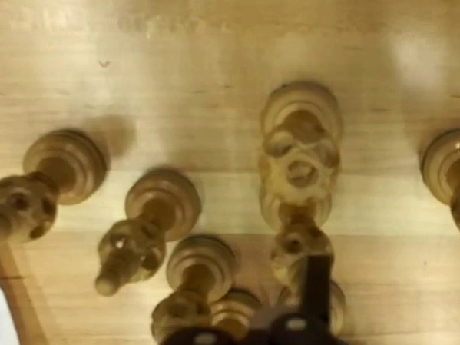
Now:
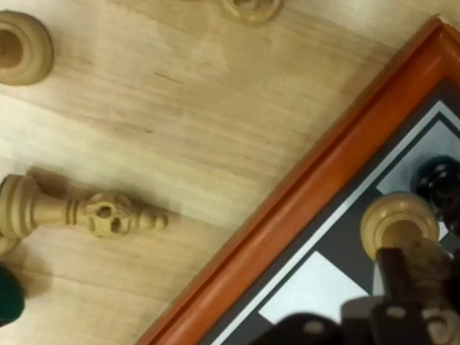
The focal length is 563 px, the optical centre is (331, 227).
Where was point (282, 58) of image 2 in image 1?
out of view
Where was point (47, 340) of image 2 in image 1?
out of view
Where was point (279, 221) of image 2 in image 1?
out of view
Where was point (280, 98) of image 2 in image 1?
out of view
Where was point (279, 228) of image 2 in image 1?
out of view
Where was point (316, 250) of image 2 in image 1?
out of view
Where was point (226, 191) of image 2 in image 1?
out of view
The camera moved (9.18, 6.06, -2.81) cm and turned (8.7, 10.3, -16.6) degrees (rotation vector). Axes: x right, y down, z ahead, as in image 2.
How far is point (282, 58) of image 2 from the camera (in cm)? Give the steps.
Match in image 1: out of view, so can't triangulate
Depth: about 24.9 cm
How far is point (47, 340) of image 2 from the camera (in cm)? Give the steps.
Match in image 1: out of view, so can't triangulate
Depth: about 27.7 cm
